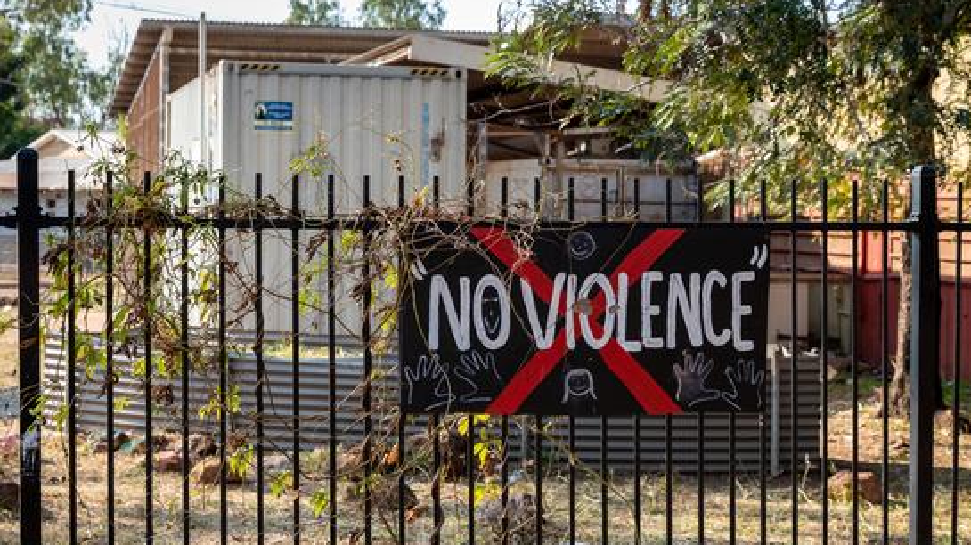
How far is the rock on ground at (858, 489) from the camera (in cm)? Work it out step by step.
Endpoints: (828, 486), (882, 487)
True size ≈ 36.0 cm
Size in the image = √((882 - 828)² + (487 - 486)²) = 54 px
Focal length ≈ 1500 px
Distance = focal length × true size / size in the image = 1500 × 36.0 / 54 = 1000.0 cm
